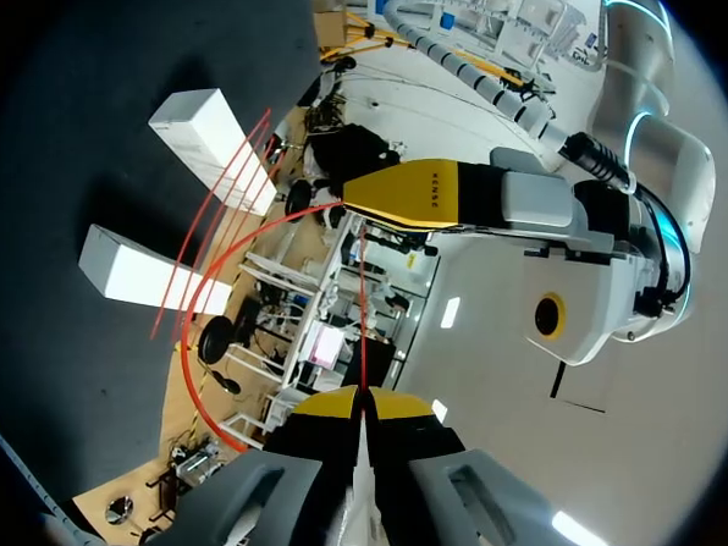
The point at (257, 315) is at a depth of 2.5 m.
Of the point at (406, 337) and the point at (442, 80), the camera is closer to the point at (442, 80).
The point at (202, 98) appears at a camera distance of 0.2 m.
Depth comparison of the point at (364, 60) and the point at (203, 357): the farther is the point at (364, 60).
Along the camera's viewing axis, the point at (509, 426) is 1.7 m out.
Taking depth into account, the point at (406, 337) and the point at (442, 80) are 5.5 m apart.
